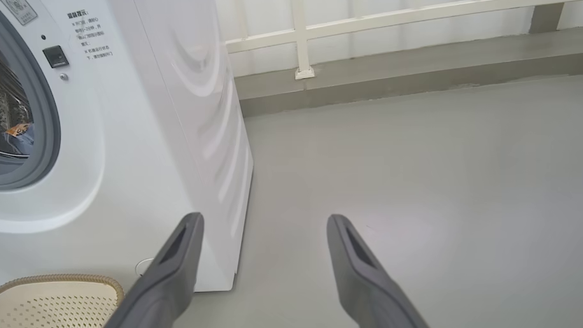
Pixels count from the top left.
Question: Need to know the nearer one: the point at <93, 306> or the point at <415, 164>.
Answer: The point at <93, 306>.

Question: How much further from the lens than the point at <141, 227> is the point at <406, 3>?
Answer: 64.2 centimeters.

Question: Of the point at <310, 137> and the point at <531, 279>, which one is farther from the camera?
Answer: The point at <310, 137>.

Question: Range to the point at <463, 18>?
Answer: 116.9 centimeters.

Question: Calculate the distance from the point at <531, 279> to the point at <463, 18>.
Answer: 99.5 centimeters.

